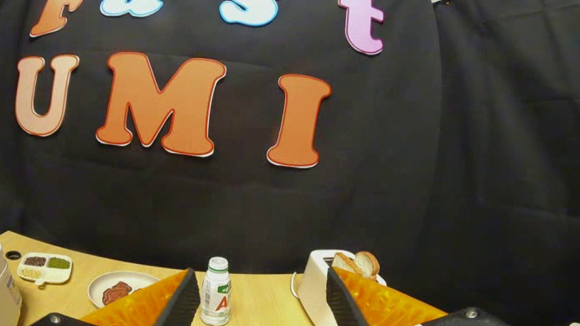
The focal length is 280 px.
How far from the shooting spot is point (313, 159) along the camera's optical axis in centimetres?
80.4

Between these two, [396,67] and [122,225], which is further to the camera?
[396,67]

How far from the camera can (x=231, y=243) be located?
76.7 cm

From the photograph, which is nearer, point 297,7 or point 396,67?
point 297,7

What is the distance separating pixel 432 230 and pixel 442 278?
21.5 cm

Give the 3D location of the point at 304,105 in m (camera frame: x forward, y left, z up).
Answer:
(0.775, -0.045, 0.192)

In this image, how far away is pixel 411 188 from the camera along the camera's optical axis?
928 millimetres

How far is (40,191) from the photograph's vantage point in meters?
0.565

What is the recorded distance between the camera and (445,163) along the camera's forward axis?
0.887m

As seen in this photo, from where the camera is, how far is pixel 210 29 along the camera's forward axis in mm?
665

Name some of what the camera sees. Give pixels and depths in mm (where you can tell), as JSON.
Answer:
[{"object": "white toaster", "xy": [319, 282], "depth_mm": 527}, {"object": "divided dish", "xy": [45, 267]}, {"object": "small bottle", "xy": [217, 280], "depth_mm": 432}]

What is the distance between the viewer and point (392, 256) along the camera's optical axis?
37.14 inches

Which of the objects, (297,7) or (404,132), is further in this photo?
(404,132)

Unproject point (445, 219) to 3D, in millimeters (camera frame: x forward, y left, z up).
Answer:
(834, -565, -235)

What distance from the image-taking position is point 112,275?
50.7 centimetres

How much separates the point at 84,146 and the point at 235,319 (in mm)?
662

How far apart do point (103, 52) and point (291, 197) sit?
0.758 m

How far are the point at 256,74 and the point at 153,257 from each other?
70.2cm
